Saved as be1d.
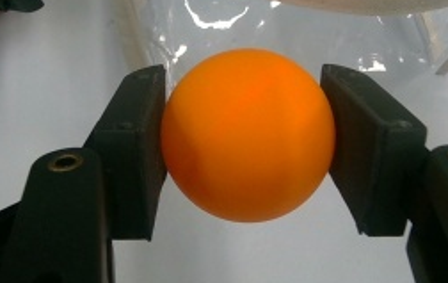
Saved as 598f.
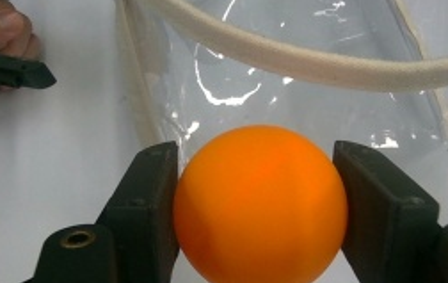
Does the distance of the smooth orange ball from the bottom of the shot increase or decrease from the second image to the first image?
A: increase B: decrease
A
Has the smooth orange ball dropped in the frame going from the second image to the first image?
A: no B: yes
A
